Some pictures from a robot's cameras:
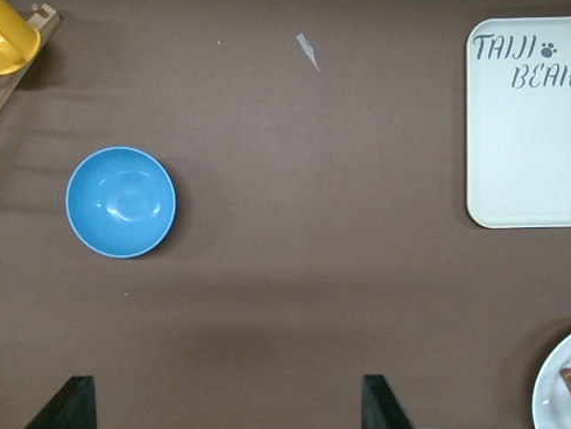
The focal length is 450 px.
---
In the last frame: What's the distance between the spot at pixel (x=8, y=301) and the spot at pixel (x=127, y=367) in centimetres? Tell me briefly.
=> About 18.4 cm.
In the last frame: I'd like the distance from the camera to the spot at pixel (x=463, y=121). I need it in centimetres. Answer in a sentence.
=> It's about 59.2 cm away.
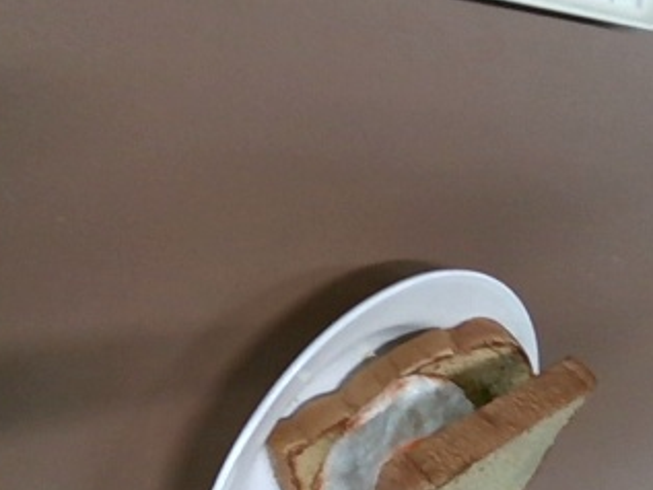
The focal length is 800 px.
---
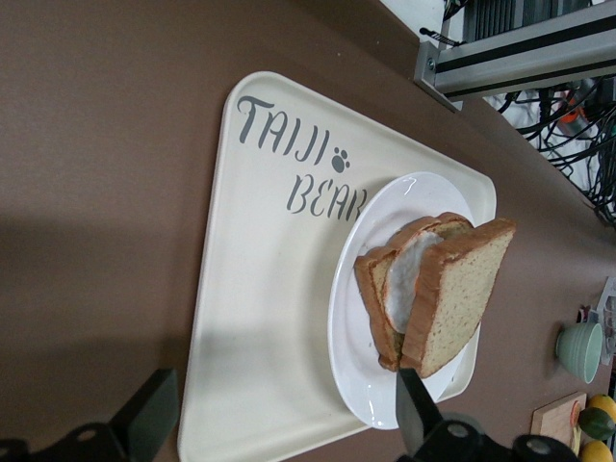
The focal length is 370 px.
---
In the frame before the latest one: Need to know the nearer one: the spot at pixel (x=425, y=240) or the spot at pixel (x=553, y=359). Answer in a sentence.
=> That would be the spot at pixel (x=425, y=240).
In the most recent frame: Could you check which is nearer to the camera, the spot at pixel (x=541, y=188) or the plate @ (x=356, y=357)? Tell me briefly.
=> Closer: the plate @ (x=356, y=357)
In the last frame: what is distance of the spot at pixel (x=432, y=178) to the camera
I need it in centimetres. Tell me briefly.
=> About 33.2 cm from the camera.
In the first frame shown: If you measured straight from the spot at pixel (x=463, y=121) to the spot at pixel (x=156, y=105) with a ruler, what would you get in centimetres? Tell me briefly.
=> 39.6 cm
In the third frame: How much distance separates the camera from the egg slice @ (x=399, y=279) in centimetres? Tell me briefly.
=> Roughly 31.1 cm from the viewpoint.
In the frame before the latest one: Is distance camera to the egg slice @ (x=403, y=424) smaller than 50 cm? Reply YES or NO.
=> YES
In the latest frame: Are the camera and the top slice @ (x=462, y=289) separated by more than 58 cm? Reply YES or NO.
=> NO
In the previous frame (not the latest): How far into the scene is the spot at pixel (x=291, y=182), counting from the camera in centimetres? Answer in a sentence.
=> It's roughly 31.1 cm from the lens.
